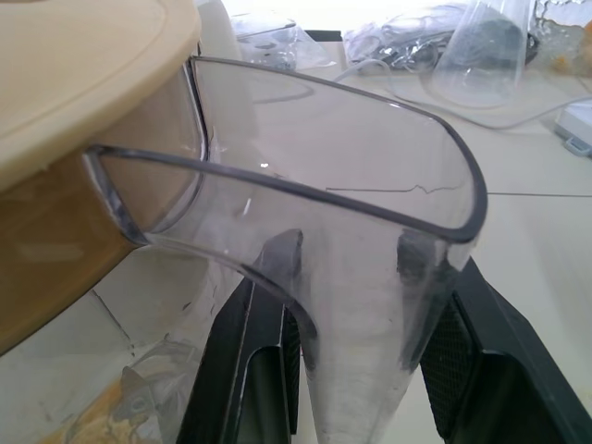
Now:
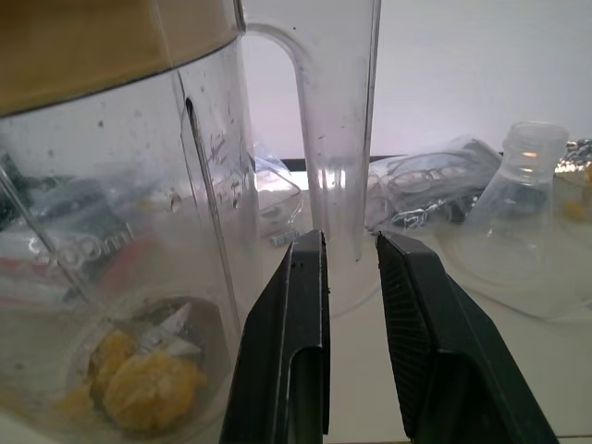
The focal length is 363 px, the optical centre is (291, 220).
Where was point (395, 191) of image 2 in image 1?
[387, 32]
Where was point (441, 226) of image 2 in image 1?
[426, 70]
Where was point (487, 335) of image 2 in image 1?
on the gripper
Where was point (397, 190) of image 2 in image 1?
[389, 31]
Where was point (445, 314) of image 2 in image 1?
on the gripper
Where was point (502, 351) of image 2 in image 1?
on the gripper
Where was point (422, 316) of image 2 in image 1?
on the gripper
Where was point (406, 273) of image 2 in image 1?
on the gripper
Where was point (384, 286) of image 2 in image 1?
on the gripper
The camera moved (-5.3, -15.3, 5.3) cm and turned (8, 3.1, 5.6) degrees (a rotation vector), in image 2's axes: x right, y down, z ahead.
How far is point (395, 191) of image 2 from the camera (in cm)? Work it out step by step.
Same point in image 1: (387, 32)
Lens distortion: small
Corrected for the turn = (387, 32) rotated by (-8, -3.1, -5.6) degrees = (346, 87)
Shift in y = 87 - 191 = -104 px
Pixels from centre = 87 - 220 = -133 px
Depth = (focal length × move down - pixels from centre × move ahead) / shift = (363 × (-15.3) - (-133) × 5.3) / (-104) = (-5553.9 - (-704.9)) / (-104) = -4849 / (-104) = 46.6 cm
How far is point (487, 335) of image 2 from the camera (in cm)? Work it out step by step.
Same point in image 1: it moves with the camera, so can't triangulate
Depth ≈ 6.1 cm
